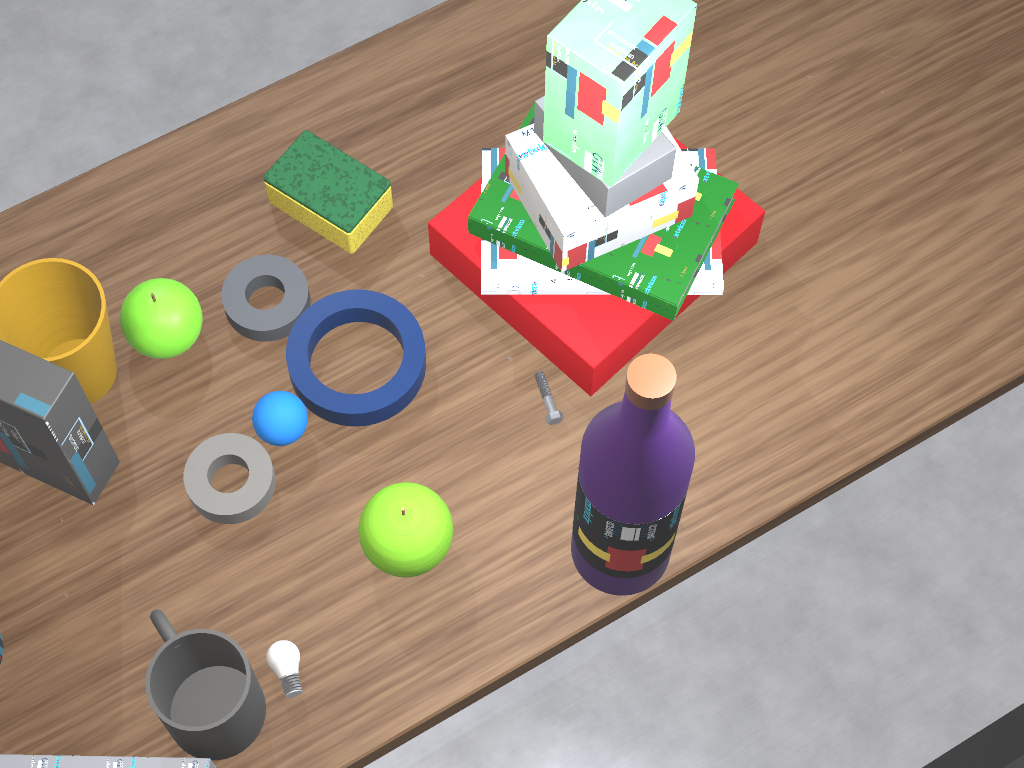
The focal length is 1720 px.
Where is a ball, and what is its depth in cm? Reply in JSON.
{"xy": [280, 418], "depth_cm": 131.3}
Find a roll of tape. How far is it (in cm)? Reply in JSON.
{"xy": [222, 456], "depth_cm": 132.4}
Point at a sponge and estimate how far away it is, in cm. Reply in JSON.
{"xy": [328, 191], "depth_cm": 140.1}
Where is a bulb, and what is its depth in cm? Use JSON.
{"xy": [285, 666], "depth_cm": 124.9}
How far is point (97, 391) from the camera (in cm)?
134.8
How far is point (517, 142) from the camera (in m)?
1.301
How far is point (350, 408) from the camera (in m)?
1.335
